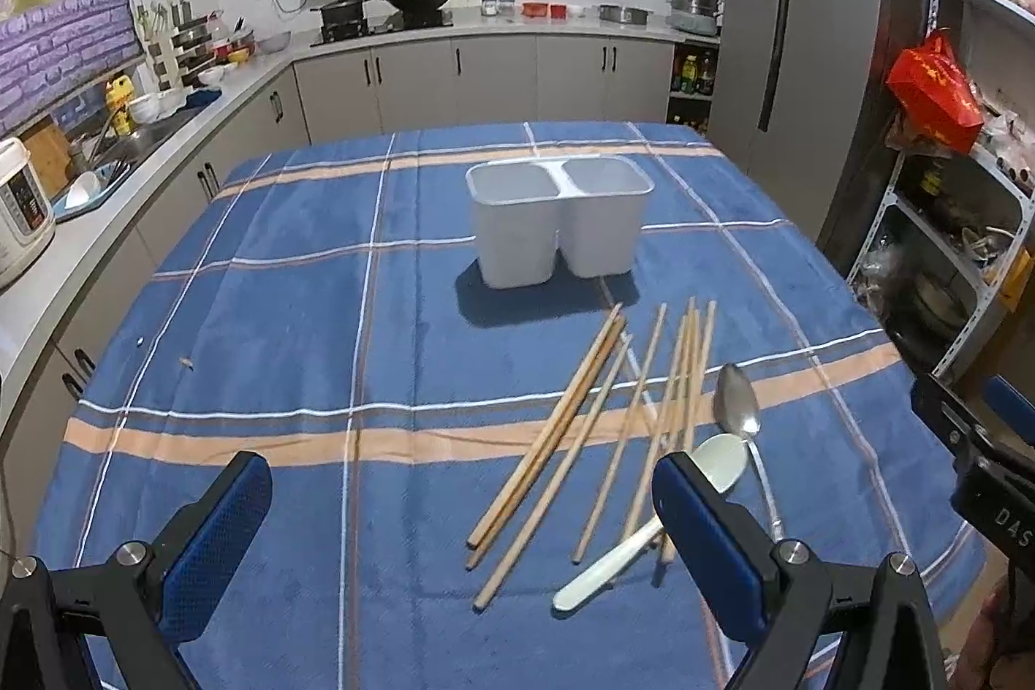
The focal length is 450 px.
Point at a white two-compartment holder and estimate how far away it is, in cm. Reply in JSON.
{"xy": [585, 202], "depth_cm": 34.4}
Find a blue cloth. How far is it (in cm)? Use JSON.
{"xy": [321, 327], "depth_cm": 38.2}
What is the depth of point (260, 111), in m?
1.481
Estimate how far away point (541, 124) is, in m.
0.692
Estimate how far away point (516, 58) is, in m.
1.934
